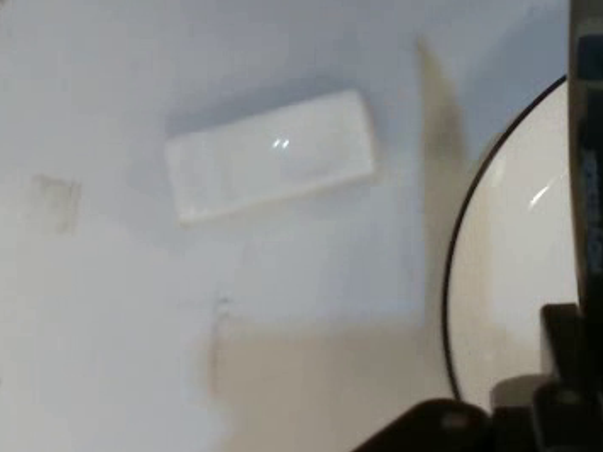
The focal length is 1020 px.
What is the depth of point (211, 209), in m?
0.361
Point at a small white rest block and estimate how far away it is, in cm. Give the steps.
Location: (301, 148)
Opposite edges: (172, 182), (371, 130)
Size in the image = √((371 - 172)² + (182 - 130)²) = 206 px
Physical size ≈ 7.3 cm
Distance = focal length × physical size / size in the image = 1020 × 7.3 / 206 = 36.1 cm
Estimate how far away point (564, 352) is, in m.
0.159
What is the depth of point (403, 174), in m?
0.367
